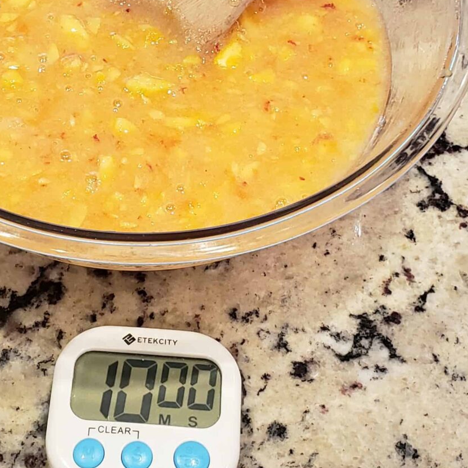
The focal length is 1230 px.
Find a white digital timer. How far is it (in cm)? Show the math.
Position in the image: (145, 416)
Opposite edges: (50, 409), (238, 423)
Apparent size = √((238 − 50)² + (423 − 409)²) = 189 px
Actual size ≈ 7.1 cm
Distance from the camera = focal length × actual size ÷ apparent size = 1230 × 7.1 ÷ 189 = 46.2 cm
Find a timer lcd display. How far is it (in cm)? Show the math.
Position in the image: (146, 389)
Opposite edges: (72, 384), (220, 394)
Apparent size = √((220 − 72)² + (394 − 384)²) = 148 px
Actual size ≈ 5.6 cm
Distance from the camera = focal length × actual size ÷ apparent size = 1230 × 5.6 ÷ 148 = 46.5 cm
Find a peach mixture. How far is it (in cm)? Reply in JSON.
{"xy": [124, 75], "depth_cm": 55.9}
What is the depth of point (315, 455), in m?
0.47
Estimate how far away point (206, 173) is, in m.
0.52
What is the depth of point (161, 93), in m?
0.55
